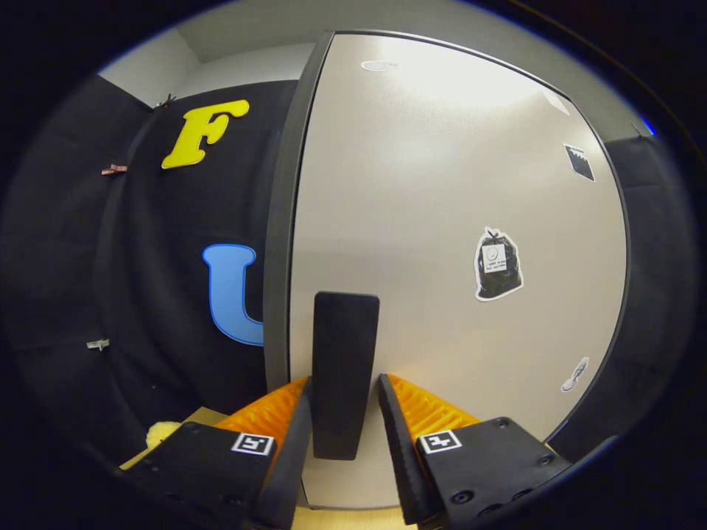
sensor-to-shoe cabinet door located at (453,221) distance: 137 millimetres
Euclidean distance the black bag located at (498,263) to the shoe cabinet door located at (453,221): 45 millimetres
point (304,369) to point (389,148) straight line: 168 millimetres
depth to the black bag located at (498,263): 138 millimetres
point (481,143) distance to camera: 137 millimetres
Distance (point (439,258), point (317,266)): 71 millimetres
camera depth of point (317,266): 135 millimetres
